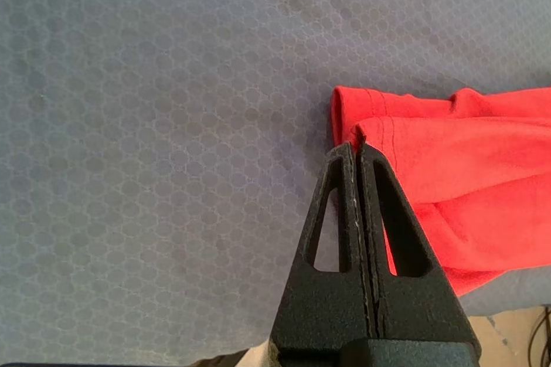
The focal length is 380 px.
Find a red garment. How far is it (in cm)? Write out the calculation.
Location: (547, 180)
Edges: (512, 92), (517, 268)
Size in pixels = √((517 − 512)² + (268 − 92)²) = 176 px
Physical size ≈ 11.7 cm
Distance from the camera = focal length × physical size / size in pixels = 380 × 11.7 / 176 = 25.3 cm
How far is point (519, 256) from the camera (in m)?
0.251
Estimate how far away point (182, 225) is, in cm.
17.6
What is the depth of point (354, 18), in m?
0.215
